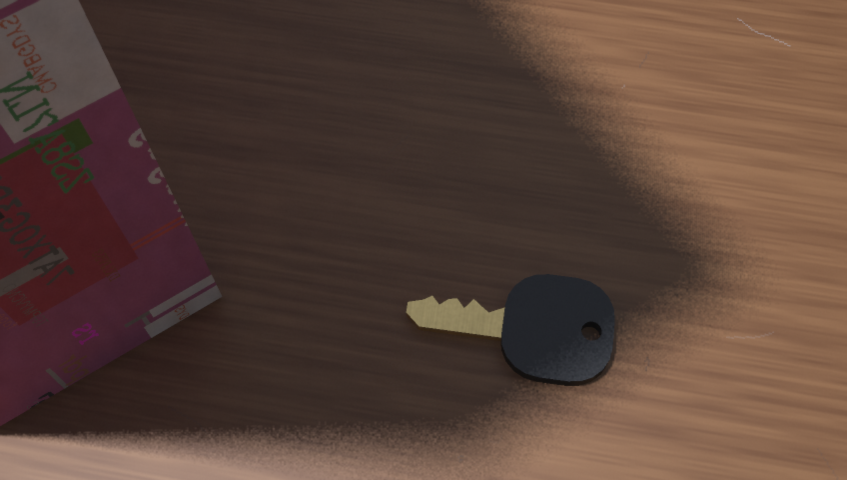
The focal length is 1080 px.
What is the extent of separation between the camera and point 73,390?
0.698 feet

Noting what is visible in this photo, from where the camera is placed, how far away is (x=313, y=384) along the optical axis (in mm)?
213

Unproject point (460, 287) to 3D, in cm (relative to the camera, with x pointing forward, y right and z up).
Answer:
(22.1, 0.8, -1.0)

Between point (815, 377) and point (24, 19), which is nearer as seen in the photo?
point (24, 19)

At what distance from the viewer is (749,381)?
0.694 ft

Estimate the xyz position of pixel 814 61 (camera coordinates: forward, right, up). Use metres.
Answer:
(0.243, 0.088, 0.040)

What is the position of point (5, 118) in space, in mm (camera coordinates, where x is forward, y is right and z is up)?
(142, -55, 16)

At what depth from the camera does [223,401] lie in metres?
0.211

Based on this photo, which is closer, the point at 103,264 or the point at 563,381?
the point at 103,264

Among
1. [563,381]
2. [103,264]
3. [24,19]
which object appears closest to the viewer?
[24,19]

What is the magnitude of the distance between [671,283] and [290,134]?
8.7 centimetres

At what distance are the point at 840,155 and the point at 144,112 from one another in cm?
15.2

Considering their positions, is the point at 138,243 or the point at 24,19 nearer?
the point at 24,19

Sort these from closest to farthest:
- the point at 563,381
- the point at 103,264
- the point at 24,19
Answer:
the point at 24,19 → the point at 103,264 → the point at 563,381

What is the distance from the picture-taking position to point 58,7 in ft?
0.433

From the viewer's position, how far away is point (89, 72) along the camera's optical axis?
14.4cm

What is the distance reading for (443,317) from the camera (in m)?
0.215

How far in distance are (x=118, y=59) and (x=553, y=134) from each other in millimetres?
100

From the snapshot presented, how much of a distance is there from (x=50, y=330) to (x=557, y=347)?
95mm

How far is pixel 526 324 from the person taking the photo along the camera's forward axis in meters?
0.214

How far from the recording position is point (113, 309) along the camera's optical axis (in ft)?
0.651

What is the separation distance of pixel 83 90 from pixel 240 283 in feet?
0.267
